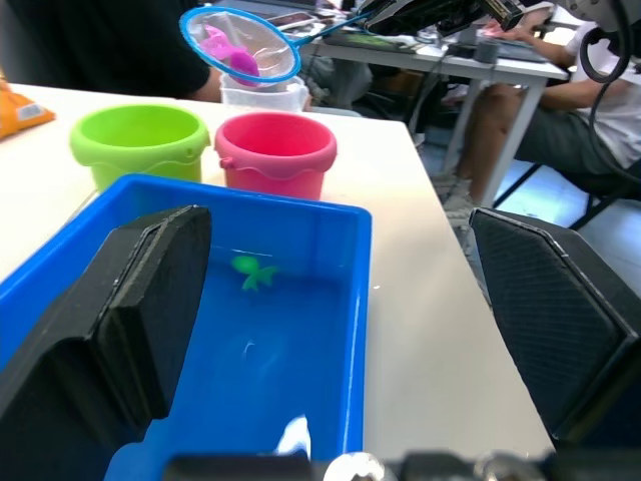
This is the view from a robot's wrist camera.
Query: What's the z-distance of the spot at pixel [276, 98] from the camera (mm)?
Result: 439 millimetres.
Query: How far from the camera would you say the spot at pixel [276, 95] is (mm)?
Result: 435 millimetres.
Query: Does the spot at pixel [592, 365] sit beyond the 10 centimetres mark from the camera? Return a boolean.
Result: False
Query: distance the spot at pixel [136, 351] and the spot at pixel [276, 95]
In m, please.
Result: 0.413 metres.
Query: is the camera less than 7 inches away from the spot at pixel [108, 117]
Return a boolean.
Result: False
